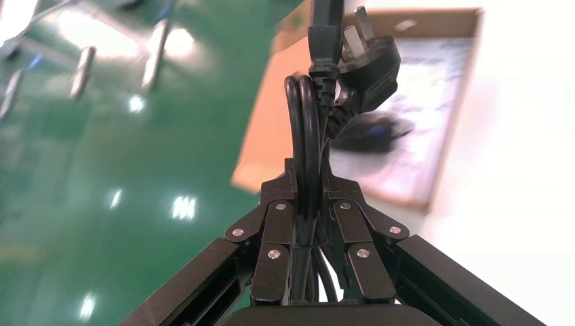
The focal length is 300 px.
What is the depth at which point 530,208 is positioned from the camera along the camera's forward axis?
0.403 m

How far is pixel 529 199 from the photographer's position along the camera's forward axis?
407mm
